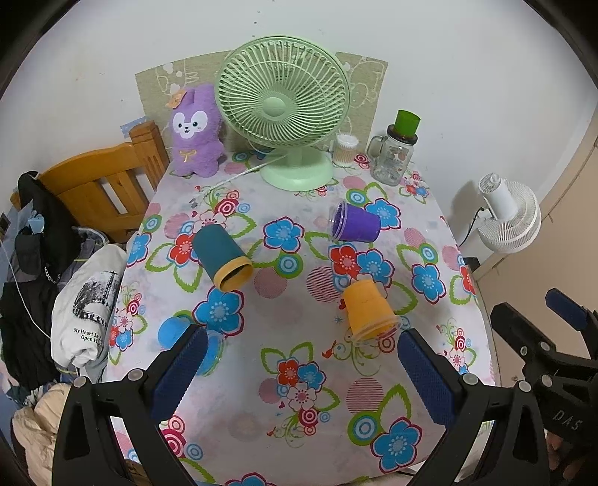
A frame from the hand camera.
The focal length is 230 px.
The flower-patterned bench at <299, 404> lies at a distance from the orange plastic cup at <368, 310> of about 6.5 inches.
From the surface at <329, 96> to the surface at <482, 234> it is 28.3 inches.
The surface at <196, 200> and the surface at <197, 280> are 7.8 inches apart.
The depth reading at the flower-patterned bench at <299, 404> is 10.9 inches.
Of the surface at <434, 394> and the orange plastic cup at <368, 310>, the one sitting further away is the orange plastic cup at <368, 310>.
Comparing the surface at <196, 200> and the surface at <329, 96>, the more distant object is the surface at <196, 200>.
